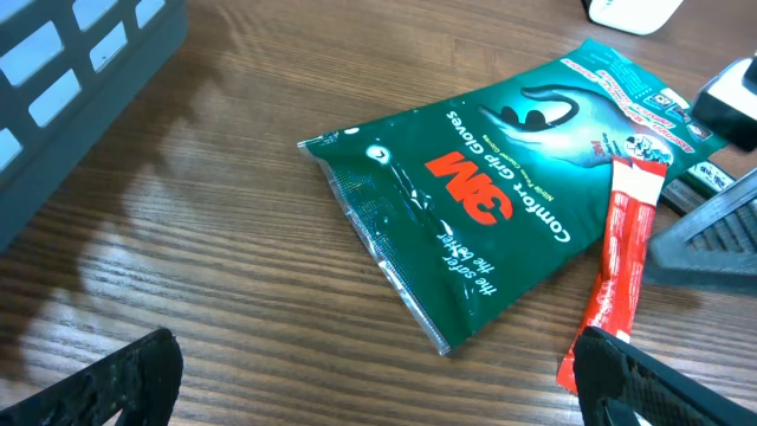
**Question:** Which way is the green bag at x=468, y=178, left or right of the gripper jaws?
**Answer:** Right.

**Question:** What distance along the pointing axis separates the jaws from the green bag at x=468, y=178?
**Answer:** 14.6 centimeters.

